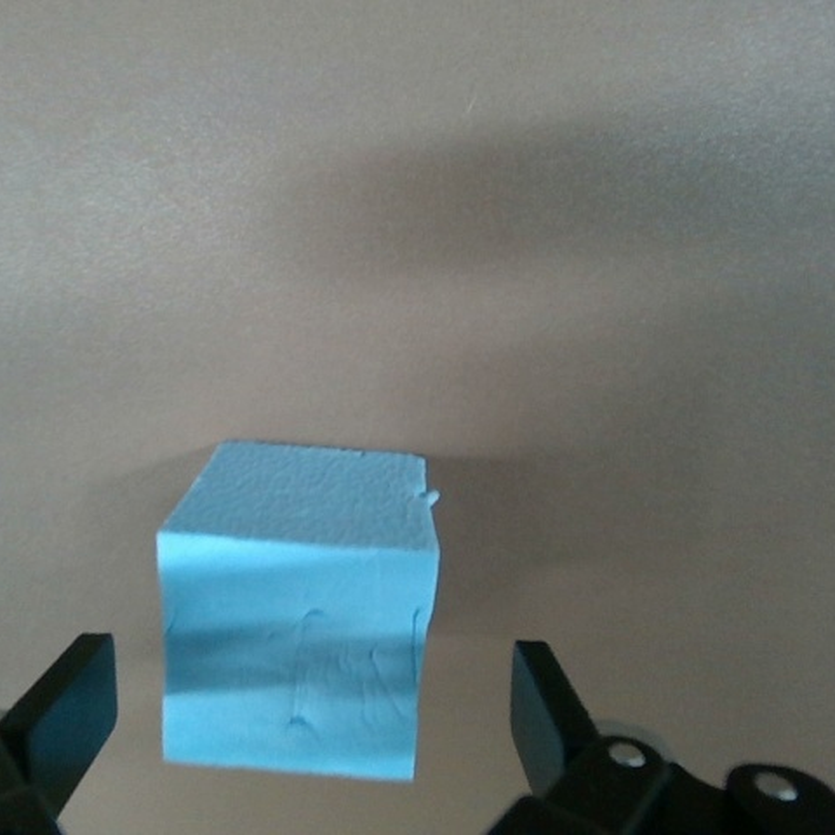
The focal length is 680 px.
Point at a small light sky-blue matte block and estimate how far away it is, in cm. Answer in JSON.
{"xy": [300, 609], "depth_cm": 13.7}
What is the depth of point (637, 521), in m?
0.194
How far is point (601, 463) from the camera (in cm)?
18.9
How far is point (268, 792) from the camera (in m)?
0.227
